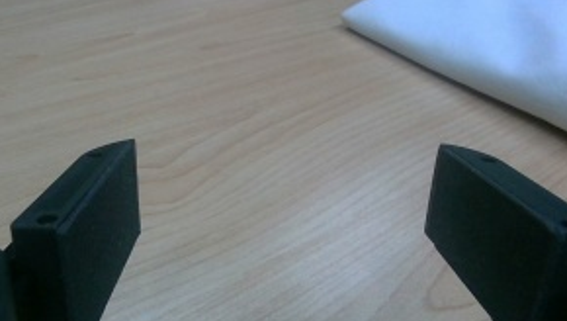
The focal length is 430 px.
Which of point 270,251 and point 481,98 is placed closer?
point 270,251

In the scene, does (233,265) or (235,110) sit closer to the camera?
(233,265)

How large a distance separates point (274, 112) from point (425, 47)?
10.8 cm

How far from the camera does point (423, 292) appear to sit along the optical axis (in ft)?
0.523

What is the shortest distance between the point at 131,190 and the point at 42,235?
3.3cm

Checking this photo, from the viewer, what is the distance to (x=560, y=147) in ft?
0.745

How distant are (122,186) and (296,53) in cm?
23.0

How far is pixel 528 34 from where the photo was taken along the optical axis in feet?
0.802

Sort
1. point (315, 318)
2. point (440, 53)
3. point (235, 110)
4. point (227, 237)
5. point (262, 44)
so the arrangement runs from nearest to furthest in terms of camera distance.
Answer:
point (315, 318) → point (227, 237) → point (235, 110) → point (440, 53) → point (262, 44)

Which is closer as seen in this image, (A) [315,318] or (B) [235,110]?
(A) [315,318]

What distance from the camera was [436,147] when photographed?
0.732ft

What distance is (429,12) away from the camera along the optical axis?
0.281 m

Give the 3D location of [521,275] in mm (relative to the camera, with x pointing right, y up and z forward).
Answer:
(40, -19, 77)

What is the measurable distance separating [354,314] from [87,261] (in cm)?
10.6

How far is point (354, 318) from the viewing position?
150 millimetres

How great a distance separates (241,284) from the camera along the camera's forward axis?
15.7 centimetres

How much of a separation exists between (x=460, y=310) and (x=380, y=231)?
0.040 metres

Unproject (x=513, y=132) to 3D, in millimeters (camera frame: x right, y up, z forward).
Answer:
(121, 16, 236)

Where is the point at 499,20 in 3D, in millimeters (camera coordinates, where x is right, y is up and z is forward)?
(127, 83, 258)

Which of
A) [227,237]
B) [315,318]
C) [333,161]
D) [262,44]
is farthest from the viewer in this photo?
[262,44]

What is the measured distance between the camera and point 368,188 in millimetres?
199

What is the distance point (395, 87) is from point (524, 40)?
7.1cm

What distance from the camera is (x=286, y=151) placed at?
0.216m
